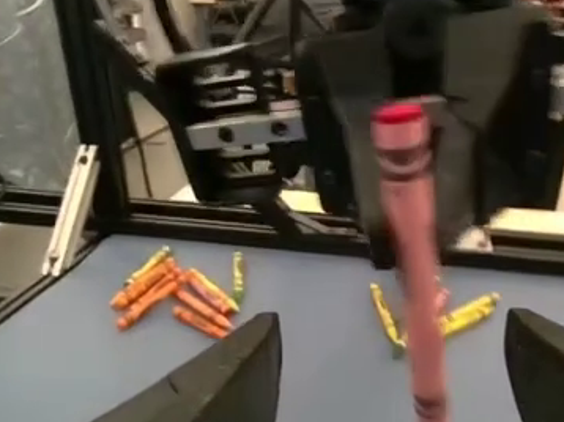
Work out how the tool tip must move in its own frame to touch the red crayon at <411, 273>. In centimeters, please.
Answer:
0.3 centimeters to the right, 1.6 centimeters up and 0.0 centimeters back in the gripper frame.
